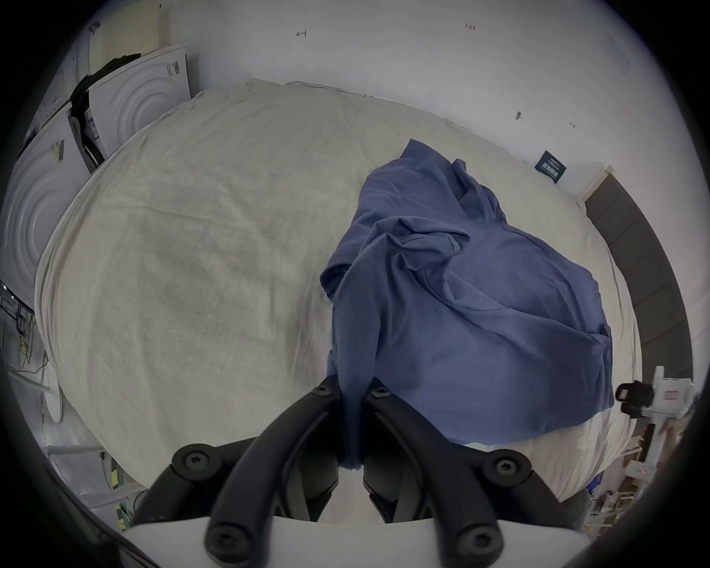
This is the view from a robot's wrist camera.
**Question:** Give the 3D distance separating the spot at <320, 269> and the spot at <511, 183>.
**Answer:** roughly 54.4 cm

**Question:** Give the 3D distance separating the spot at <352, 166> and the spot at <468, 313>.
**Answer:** roughly 24.7 cm

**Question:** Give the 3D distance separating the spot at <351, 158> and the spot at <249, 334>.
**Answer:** roughly 28.0 cm

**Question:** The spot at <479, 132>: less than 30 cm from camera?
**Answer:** no

